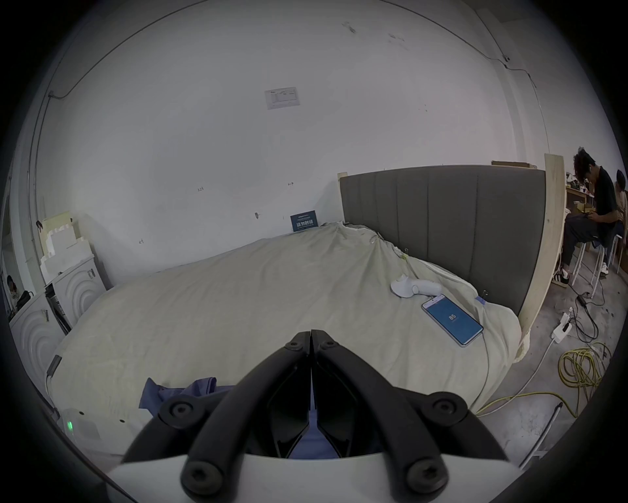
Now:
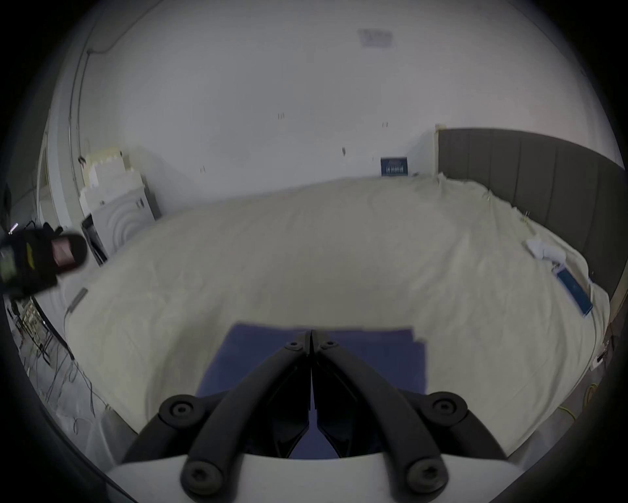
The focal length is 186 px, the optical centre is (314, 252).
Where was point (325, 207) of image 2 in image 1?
[230, 280]
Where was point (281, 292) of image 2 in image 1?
[188, 355]
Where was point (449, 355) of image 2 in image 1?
hidden
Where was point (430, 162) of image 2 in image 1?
[338, 210]
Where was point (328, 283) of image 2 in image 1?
[214, 347]
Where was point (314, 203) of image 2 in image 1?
[224, 276]
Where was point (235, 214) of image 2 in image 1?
[167, 289]
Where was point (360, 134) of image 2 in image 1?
[269, 197]
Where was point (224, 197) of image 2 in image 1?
[162, 267]
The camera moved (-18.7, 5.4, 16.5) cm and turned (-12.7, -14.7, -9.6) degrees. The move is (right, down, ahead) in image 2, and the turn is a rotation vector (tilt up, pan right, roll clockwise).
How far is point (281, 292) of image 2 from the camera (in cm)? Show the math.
Match in image 1: (188, 355)
Lens distortion: too large to triangulate
Estimated depth ≈ 29.8 cm
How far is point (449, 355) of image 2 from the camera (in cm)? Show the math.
Match in image 1: hidden, so can't triangulate
Estimated depth ≈ 15.8 cm
